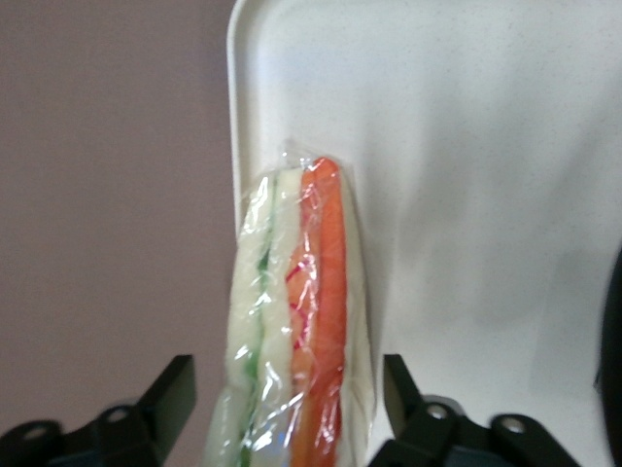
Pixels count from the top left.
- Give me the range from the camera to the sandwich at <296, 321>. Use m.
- approx. 0.143 m
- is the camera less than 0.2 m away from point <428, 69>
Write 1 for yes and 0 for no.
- 1
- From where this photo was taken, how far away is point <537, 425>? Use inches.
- approx. 3.7 in
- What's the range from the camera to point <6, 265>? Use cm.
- approx. 23.3 cm
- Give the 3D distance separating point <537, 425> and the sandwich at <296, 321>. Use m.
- approx. 0.081 m
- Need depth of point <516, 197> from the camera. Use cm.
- approx. 16.0 cm
